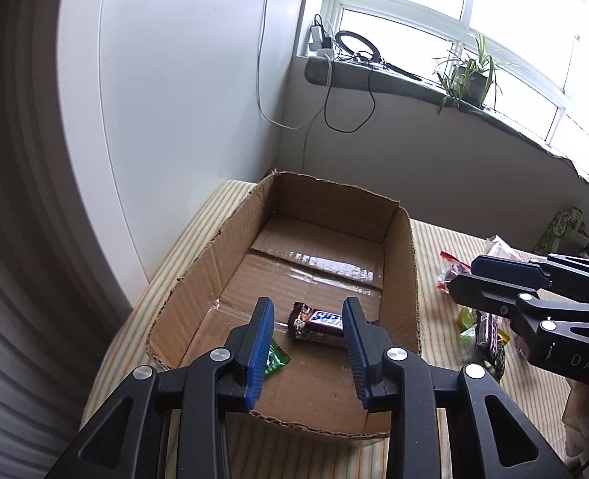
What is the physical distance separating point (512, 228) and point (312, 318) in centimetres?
97.0

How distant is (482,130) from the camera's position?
578 mm

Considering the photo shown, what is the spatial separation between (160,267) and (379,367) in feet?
0.868

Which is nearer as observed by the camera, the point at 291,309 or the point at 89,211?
the point at 89,211

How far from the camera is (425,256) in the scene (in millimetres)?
328

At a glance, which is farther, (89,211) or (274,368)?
(274,368)

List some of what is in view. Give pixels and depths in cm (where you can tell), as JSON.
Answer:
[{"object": "red-wrapped snack", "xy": [452, 271]}, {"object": "potted plant", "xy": [471, 77], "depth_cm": 50.5}, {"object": "open cardboard box", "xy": [401, 252], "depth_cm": 25.9}, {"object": "windowsill", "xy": [399, 77], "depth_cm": 56.6}, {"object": "small green candy", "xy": [276, 359], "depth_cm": 19.2}, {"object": "green packet", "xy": [563, 227]}]

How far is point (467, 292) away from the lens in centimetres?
12.0

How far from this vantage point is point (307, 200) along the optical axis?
0.329 m

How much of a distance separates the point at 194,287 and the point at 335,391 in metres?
0.137

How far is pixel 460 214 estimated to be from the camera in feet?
2.495

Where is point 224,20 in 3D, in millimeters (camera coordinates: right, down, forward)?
(-91, -269, 233)

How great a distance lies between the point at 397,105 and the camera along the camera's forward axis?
23.99 inches

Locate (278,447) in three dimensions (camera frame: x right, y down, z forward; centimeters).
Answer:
(-1.4, 14.9, 14.5)

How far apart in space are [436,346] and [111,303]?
329 mm

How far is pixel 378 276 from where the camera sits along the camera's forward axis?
0.933 ft

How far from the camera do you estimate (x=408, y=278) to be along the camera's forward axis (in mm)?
219

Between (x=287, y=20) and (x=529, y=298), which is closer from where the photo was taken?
(x=529, y=298)
